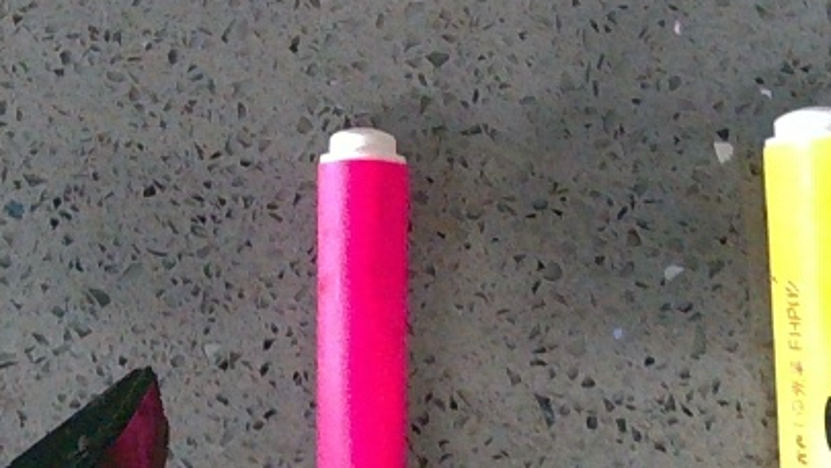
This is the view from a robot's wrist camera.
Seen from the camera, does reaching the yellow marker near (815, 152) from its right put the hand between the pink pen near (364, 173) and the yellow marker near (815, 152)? no
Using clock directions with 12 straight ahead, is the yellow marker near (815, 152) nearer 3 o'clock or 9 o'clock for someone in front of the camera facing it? 9 o'clock
